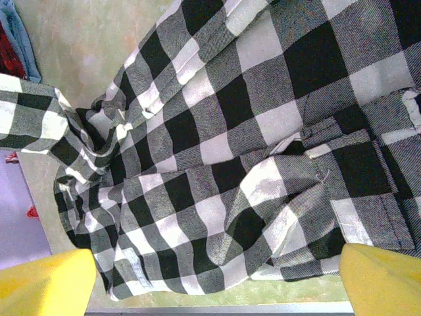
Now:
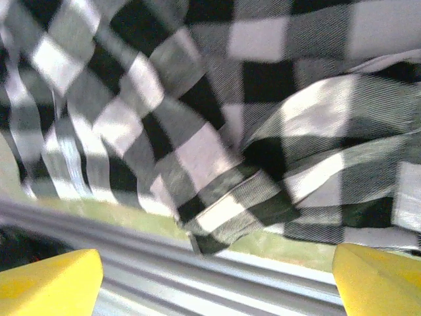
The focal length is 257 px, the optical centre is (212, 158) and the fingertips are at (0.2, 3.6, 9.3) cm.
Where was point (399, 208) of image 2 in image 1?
[345, 234]
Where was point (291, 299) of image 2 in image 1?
out of view
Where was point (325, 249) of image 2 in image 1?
[324, 281]
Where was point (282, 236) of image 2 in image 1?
[285, 281]
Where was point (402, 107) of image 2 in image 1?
[308, 167]
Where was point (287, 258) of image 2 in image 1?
[303, 298]
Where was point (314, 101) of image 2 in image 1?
[258, 178]
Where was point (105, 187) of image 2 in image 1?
[160, 278]
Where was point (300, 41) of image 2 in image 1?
[239, 144]
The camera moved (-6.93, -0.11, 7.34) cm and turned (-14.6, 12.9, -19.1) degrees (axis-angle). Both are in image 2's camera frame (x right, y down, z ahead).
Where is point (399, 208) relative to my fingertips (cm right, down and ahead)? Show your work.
Same point in image 1: (345, 234)
Lens distortion: small
Corrected for the turn = (345, 234) rotated by (14.6, -12.9, 19.1) degrees = (257, 189)
Parallax in x = 257 - 399 = -142 px
Pixels from centre = 257 - 212 = 45 px
Depth = (focal length * move right - pixels from centre * move ahead) / parallax = (257 * (-6.93) - 45 * 7.34) / (-142) = (-1781.01 - 330.3) / (-142) = -2111.31 / (-142) = 14.9 cm
Right of the camera ≈ 11.0 cm
Down from the camera ≈ 2.9 cm
Offset = (right, down, depth) - fingertips = (11.0, 2.9, 14.9) - (0.2, 3.6, 9.3) = (10.8, -0.7, 5.6) cm
Between the fingers? no
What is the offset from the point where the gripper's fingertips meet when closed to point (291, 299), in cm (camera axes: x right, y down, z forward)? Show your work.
Same point in image 1: out of view, so can't triangulate
Depth by eye ≈ 20.9 cm
Right of the camera ≈ 6.5 cm
Down from the camera ≈ 11.6 cm
Offset = (right, down, depth) - fingertips = (6.5, 11.6, 20.9) - (0.2, 3.6, 9.3) = (6.3, 8.0, 11.6) cm
Between the fingers? no
